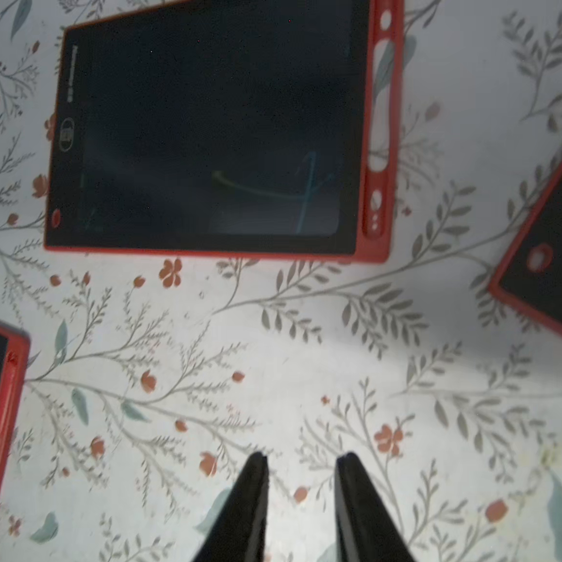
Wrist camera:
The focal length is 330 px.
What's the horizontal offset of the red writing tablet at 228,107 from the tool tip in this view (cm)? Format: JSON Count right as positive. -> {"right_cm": -4.4}
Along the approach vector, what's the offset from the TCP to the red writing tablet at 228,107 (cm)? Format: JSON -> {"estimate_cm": 13.6}
